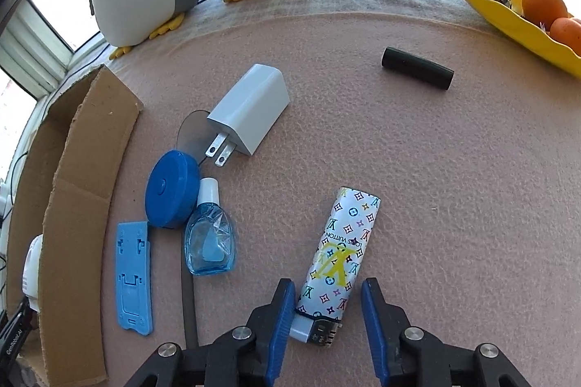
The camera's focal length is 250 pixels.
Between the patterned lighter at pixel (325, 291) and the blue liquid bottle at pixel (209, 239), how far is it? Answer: 6.7 cm.
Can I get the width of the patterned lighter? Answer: 2.1 cm.
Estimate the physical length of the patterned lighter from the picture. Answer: 7.7 cm.
